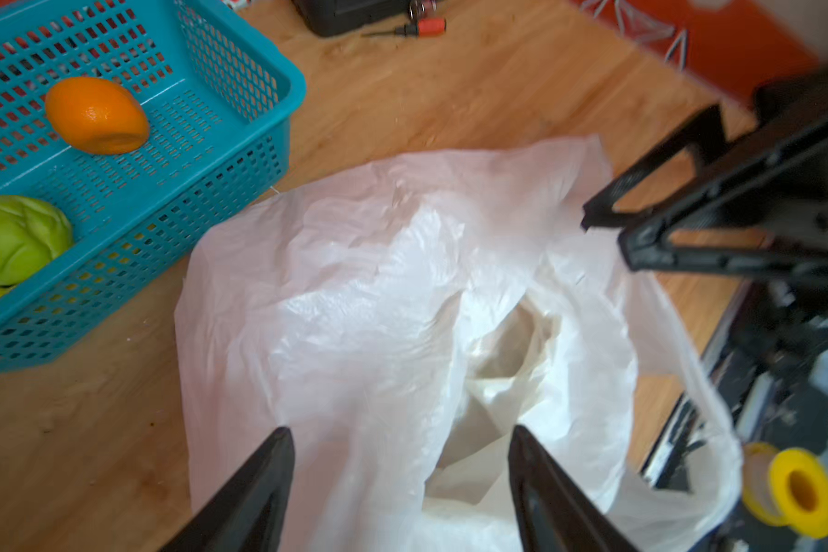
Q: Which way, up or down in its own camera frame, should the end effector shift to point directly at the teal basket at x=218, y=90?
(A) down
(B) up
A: B
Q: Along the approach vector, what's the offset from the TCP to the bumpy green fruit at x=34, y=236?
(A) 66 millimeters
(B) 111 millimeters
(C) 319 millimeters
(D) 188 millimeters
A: D
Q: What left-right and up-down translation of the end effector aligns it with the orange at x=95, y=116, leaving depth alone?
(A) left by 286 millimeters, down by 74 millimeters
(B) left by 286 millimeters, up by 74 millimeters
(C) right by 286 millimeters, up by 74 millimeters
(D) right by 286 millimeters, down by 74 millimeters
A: B
